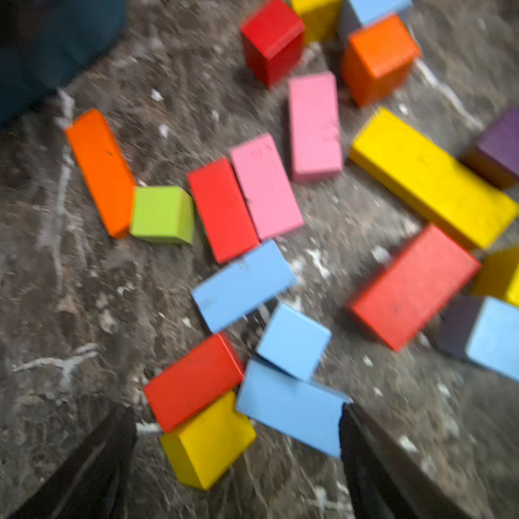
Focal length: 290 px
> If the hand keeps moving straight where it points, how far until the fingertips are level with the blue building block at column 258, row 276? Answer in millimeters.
90 millimeters
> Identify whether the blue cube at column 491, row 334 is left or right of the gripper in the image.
Right
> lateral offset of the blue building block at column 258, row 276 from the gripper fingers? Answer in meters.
Right 0.016 meters
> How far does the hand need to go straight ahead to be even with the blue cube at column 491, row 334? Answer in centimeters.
4.4 centimeters
